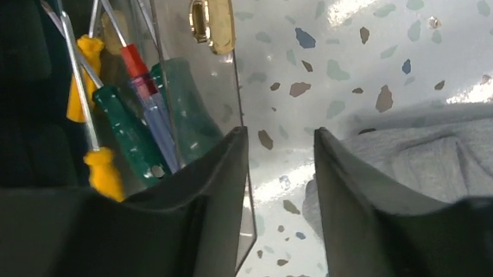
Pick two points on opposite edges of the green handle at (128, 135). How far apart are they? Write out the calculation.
True size ~ 2.2 cm
Edge pixels: (118, 141), (146, 126)
Apparent size = sqrt((146 - 118)**2 + (141 - 126)**2) = 32 px
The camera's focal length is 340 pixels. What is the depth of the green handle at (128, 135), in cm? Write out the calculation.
Distance from the camera = focal length * true size / apparent size = 340 * 2.2 / 32 = 23.4 cm
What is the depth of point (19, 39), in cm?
28.4
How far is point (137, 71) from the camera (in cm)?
23.4
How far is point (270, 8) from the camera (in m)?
0.292
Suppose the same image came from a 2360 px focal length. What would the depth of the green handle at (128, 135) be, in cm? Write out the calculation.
Distance from the camera = focal length * true size / apparent size = 2360 * 2.2 / 32 = 162.2 cm
